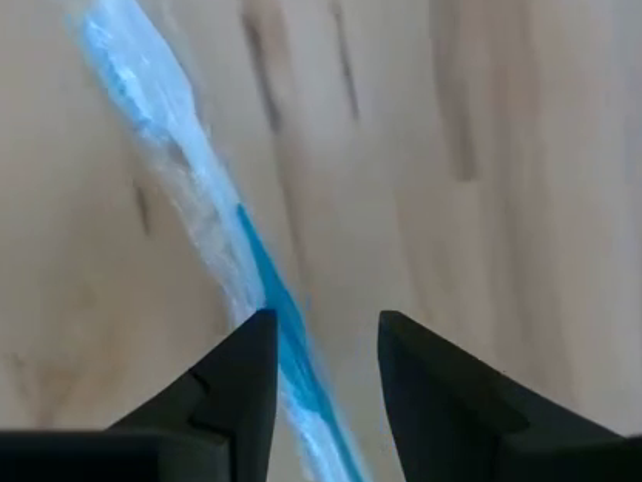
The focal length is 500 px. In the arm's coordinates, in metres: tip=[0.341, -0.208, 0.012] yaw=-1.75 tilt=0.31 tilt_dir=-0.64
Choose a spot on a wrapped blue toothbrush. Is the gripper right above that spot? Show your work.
Wrapped blue toothbrush: pixel (190, 196)
Where the gripper would land: (310, 308)
Error right in the image ≈ -0.031 m
Error up in the image ≈ 0.029 m
Image right, in the arm's axes = (cos(yaw), sin(yaw)) = (cos(-1.75), sin(-1.75)) = (-0.178, -0.984)
Image up, in the arm's axes = (-sin(yaw), cos(yaw)) = (0.984, -0.178)
Move = error right × image right + error up × image up = -0.031 × (-0.178, -0.984) + 0.029 × (0.984, -0.178) = (0.034, 0.025) m
Goal = tip + move = (0.341, -0.208) + (0.034, 0.025) = (0.375, -0.183) m
Length of the move = √(0.034² + 0.025²) = 0.042 m
Lined up (within 0.02 m)? 0.042 ≥ 0.02, so no
